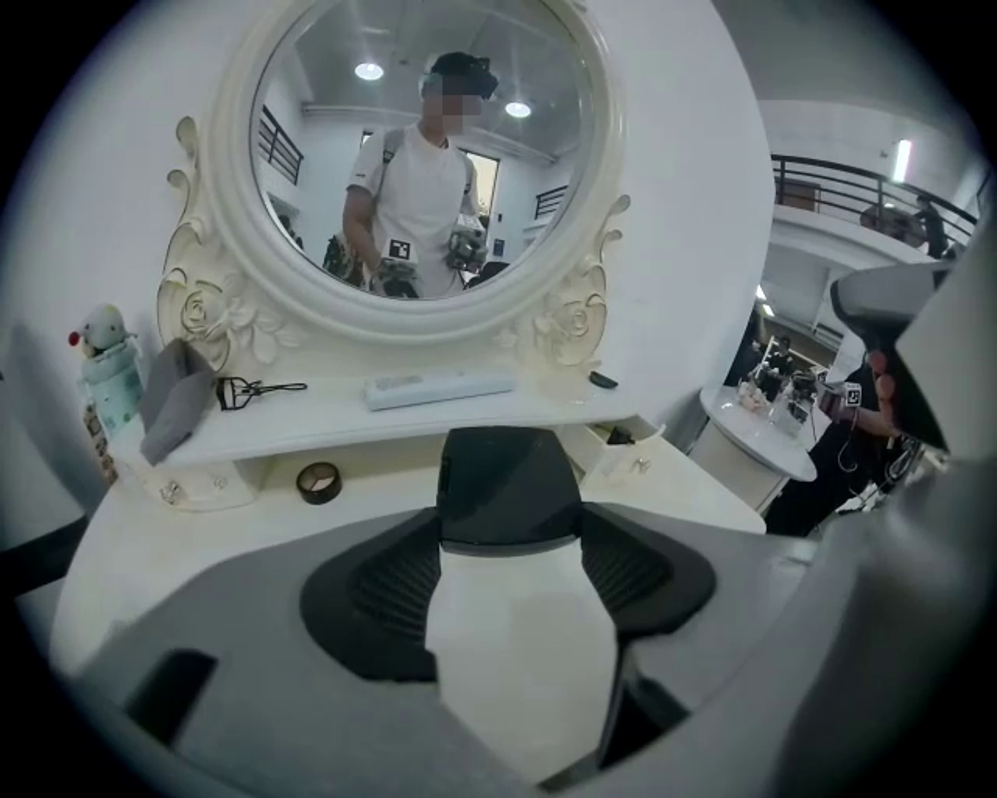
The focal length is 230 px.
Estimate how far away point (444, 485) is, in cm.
9.1
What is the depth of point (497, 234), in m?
0.297
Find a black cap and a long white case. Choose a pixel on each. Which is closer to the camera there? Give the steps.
Black cap: pixel (603, 381), depth: about 41.0 cm
Long white case: pixel (438, 385), depth: about 26.0 cm
Depths: 26.0 < 41.0
Closer to the camera: long white case
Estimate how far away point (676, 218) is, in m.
0.393
